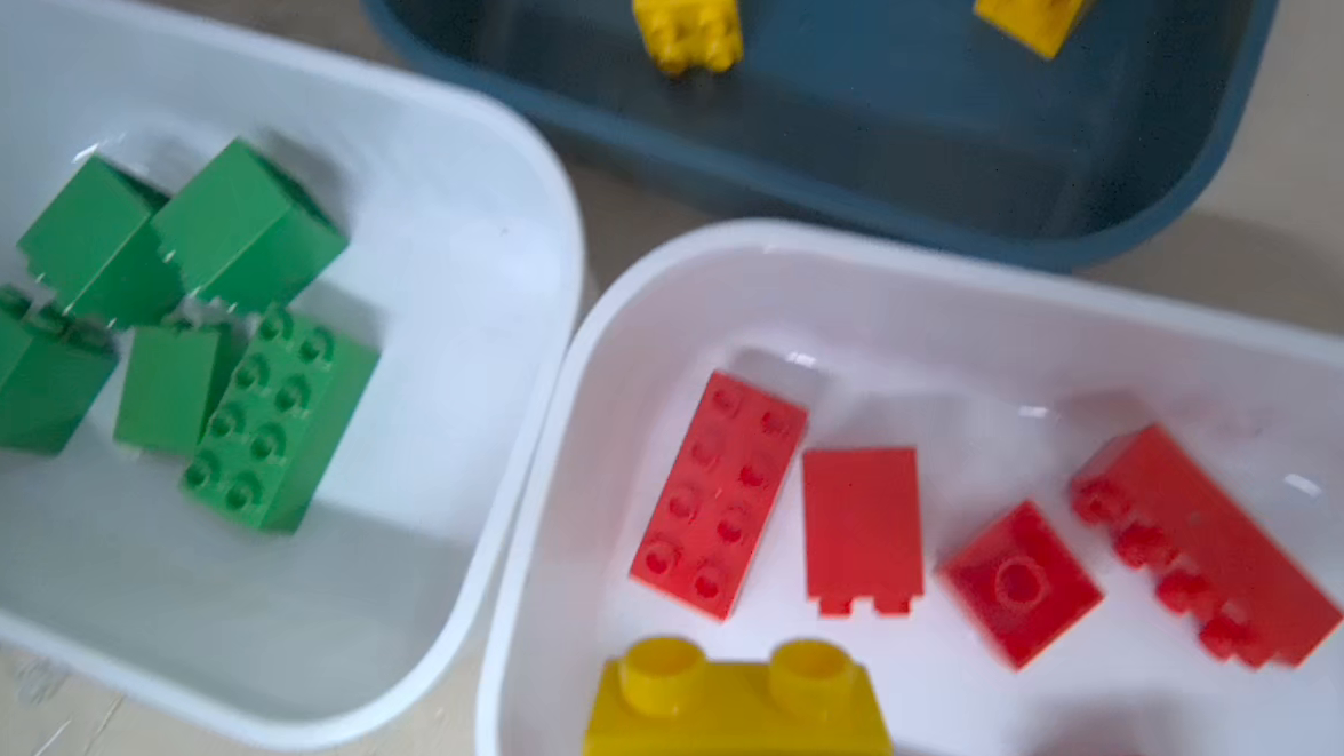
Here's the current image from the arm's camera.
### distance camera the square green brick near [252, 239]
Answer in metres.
0.247

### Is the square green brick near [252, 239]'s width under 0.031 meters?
no

